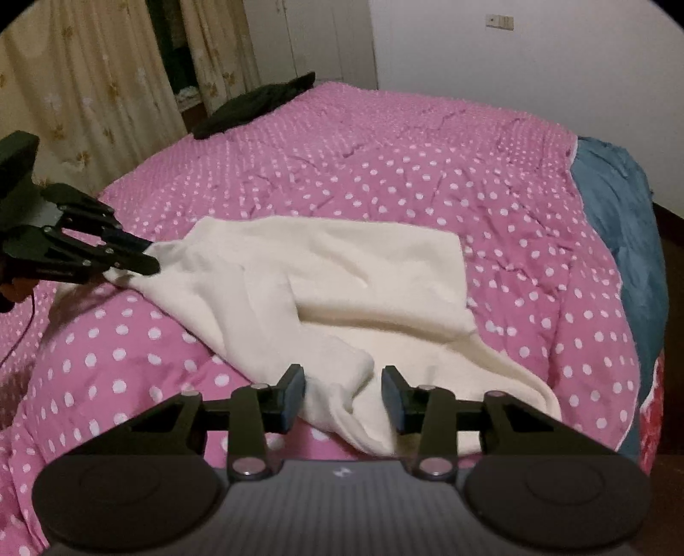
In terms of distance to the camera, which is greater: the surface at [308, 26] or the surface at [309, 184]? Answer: The surface at [308, 26]
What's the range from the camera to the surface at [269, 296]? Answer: 0.203 m
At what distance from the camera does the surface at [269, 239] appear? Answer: 0.310 m
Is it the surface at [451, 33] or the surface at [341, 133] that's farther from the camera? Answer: The surface at [451, 33]
